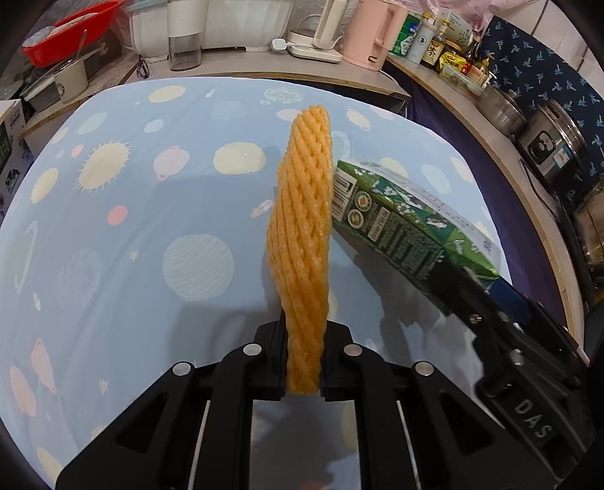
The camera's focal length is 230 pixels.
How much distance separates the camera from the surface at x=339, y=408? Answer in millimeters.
119 millimeters
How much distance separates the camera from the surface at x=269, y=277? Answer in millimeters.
149 millimeters
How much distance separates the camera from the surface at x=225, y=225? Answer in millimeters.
158 millimeters
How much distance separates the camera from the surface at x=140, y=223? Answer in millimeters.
142 millimeters
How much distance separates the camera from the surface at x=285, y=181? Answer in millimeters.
89 millimeters
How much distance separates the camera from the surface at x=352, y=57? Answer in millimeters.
496 millimeters
